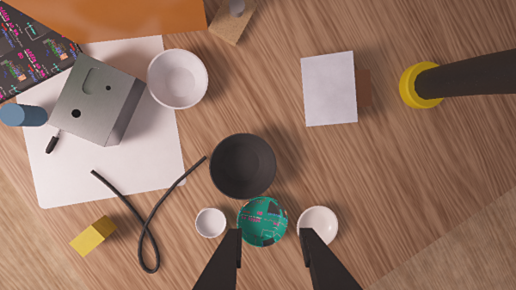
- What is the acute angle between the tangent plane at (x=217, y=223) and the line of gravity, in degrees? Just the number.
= 90
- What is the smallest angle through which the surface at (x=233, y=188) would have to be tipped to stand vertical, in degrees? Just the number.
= 32
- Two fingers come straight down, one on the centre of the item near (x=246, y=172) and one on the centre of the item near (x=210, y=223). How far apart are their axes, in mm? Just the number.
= 119
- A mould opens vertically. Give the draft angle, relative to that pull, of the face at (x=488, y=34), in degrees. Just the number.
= 90
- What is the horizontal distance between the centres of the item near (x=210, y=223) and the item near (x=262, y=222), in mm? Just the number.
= 93
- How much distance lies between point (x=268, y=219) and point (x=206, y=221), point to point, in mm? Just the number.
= 116
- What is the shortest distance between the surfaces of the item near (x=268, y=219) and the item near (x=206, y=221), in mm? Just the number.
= 20
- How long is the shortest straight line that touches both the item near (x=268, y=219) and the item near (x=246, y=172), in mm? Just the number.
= 13
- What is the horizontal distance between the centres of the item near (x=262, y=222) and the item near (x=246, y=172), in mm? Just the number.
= 110
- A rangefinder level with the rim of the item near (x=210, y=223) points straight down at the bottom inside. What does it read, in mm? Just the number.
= 14
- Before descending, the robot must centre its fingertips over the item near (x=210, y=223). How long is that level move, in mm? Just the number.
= 119
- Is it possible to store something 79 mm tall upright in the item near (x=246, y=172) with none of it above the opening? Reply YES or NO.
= NO.
